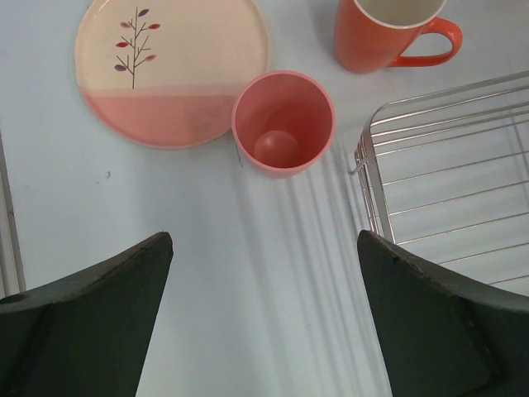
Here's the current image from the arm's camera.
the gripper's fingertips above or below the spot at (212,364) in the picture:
above
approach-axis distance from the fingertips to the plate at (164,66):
25.2 cm
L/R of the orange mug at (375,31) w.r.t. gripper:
right
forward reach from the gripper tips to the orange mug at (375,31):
19.6 cm
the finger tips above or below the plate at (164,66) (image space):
below
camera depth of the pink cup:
31.5 cm
